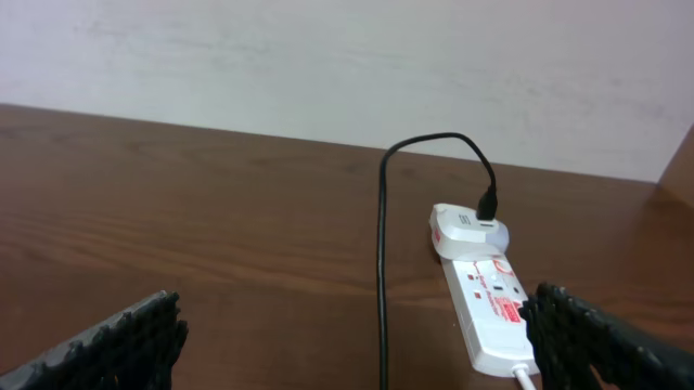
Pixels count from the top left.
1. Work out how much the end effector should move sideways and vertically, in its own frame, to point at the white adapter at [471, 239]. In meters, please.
You'd move 0.119 m right and 0.107 m down.
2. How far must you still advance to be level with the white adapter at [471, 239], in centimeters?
Something like 21.3 cm.
